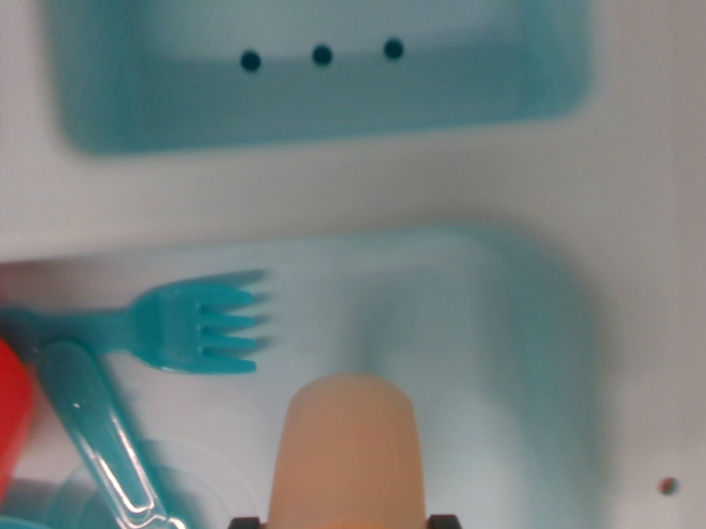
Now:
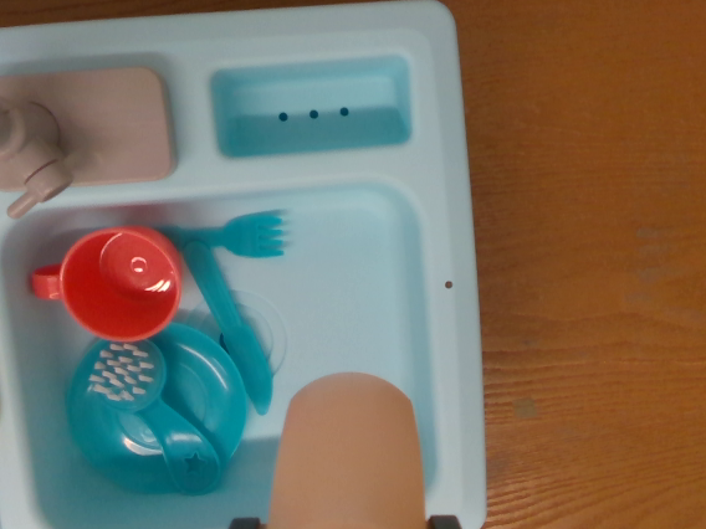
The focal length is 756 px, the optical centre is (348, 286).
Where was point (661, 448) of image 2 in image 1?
out of view
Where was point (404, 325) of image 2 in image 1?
[512, 513]
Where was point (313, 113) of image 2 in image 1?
[322, 53]
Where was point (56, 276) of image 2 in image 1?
out of view
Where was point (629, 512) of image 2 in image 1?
out of view
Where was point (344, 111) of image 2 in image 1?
[395, 47]
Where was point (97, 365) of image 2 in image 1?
out of view
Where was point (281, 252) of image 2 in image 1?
[250, 364]
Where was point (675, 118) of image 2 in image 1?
out of view
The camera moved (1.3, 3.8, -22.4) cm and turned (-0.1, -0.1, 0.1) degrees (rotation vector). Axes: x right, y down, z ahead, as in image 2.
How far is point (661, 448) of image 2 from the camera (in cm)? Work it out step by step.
Match in image 1: out of view, so can't triangulate
Depth by eye: about 49.6 cm
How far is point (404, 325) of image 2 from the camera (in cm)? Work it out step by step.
Match in image 1: (512, 513)
Lens distortion: small
Corrected for the turn = (512, 513) rotated by (0.1, 0.1, -0.1) degrees = (514, 511)
Parallax in y = 511 - 325 = 186 px
Pixels from centre = 511 - 286 = 225 px
Depth = (focal length * move down - pixels from centre * move ahead) / parallax = (756 * 3.8 - 225 * (-22.4)) / 186 = (2872.8 - (-5040)) / 186 = 7912.8 / 186 = 42.5 cm
